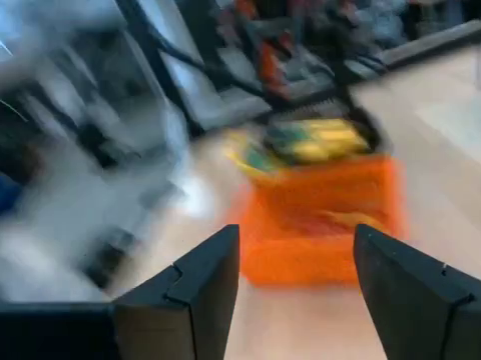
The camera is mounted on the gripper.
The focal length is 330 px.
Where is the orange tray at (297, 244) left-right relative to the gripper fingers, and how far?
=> 1.6 centimeters to the right
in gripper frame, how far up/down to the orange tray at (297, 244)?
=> 8.4 centimeters down
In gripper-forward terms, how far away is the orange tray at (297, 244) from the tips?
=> 13.3 centimeters
